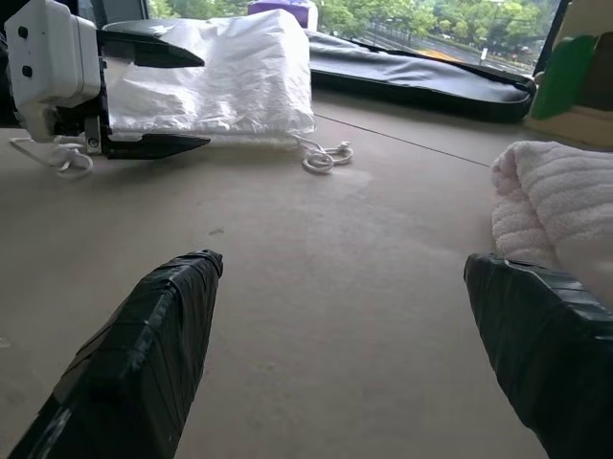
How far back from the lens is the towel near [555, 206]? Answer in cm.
approximately 18.9 centimeters
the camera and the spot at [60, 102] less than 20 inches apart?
yes
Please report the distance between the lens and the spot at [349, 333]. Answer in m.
approximately 0.159 meters
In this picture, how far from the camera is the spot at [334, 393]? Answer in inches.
approximately 5.3 inches
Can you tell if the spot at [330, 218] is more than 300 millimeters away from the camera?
no
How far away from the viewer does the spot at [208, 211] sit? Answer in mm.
approximately 231 millimeters
